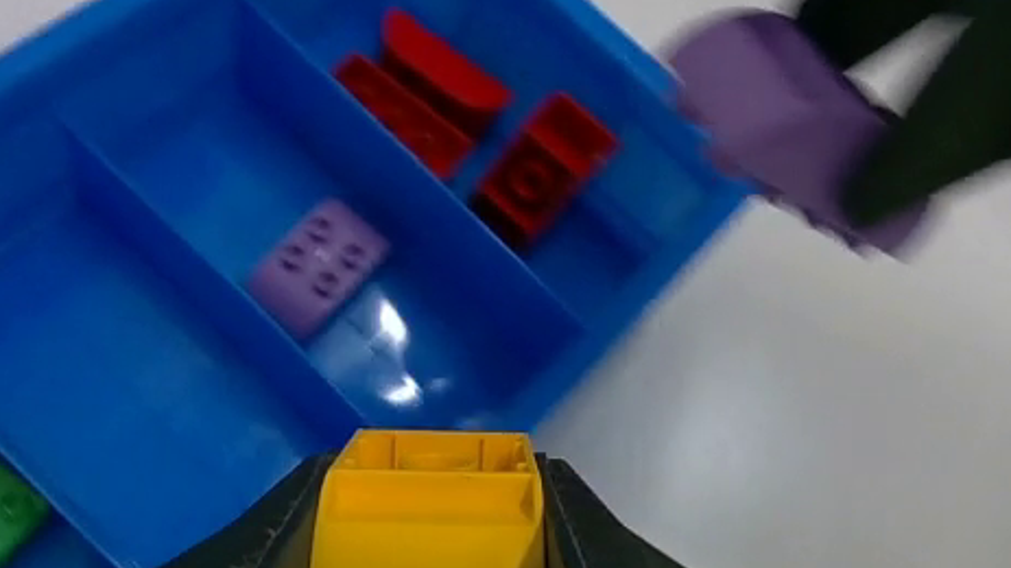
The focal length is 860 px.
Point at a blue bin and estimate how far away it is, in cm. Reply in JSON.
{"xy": [14, 269], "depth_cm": 31.6}
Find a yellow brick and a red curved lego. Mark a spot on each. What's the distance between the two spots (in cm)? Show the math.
Yellow brick: at (431, 516), depth ≈ 11.6 cm
Red curved lego: at (459, 90), depth ≈ 35.5 cm
Difference across the image ≈ 13.6 cm
Depth difference = 35.5 − 11.6 = 23.9 cm
Total distance = √(difference across the image² + depth difference²) = √(13.6² + 23.9²) = 27.5 cm
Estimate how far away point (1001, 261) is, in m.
0.457
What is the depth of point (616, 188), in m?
0.369
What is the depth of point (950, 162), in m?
0.151
